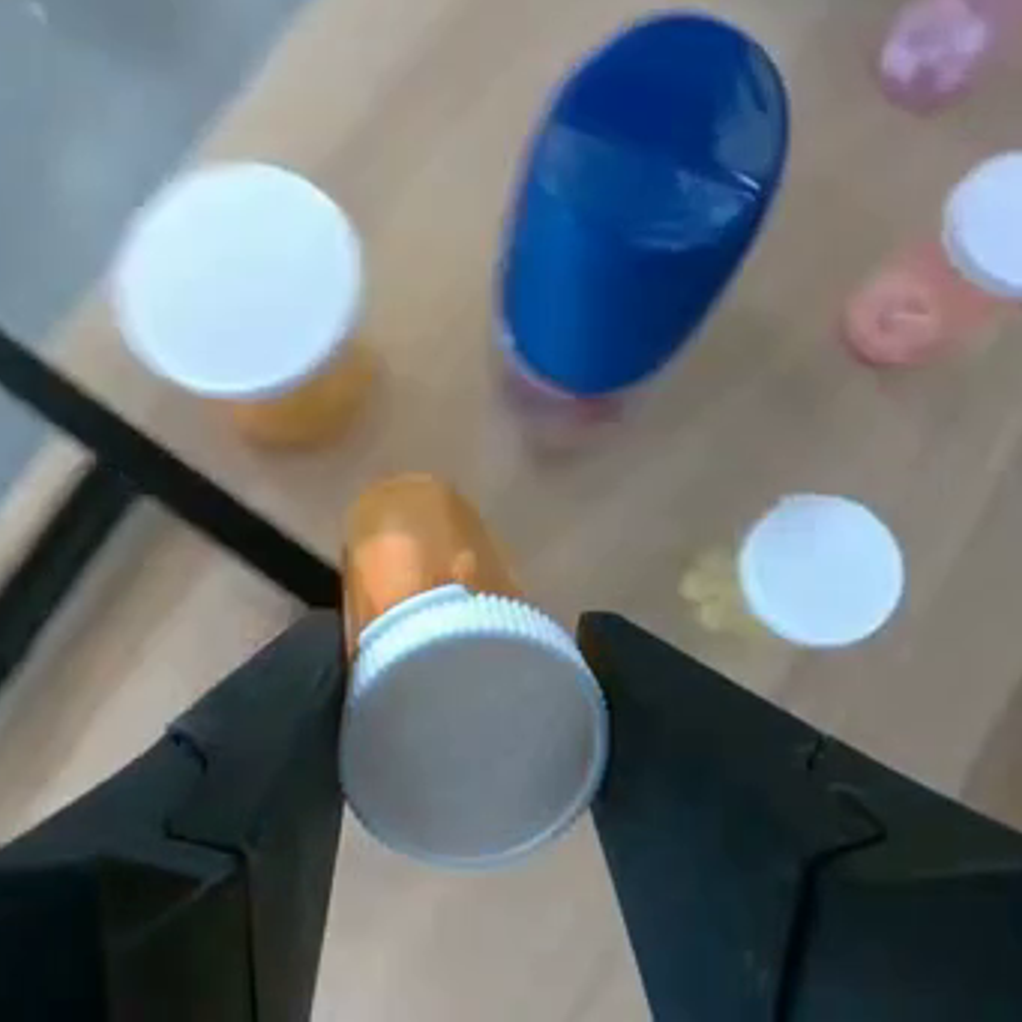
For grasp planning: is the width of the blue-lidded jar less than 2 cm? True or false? false
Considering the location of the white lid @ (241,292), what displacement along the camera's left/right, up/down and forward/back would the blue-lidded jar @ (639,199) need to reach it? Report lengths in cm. left by 6.7 cm, down by 0.9 cm, forward by 3.0 cm
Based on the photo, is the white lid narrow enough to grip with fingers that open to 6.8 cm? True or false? true
